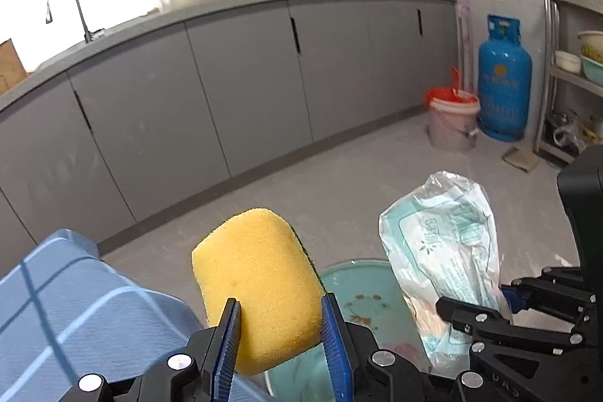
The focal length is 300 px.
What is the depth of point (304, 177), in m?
1.249
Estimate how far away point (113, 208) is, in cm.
102.5
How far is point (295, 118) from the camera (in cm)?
120.6
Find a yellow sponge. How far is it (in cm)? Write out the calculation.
Position in the image: (258, 280)
Endpoints: (206, 315), (311, 262)
Apparent span = √((311 - 206)² + (315 - 262)²) = 118 px
Physical span ≈ 5.3 cm
Distance = focal length · physical span / apparent span = 300 · 5.3 / 118 = 13.5 cm
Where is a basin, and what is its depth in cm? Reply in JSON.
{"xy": [359, 294], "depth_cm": 37.2}
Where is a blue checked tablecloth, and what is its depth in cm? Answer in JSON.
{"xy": [52, 324], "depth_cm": 22.7}
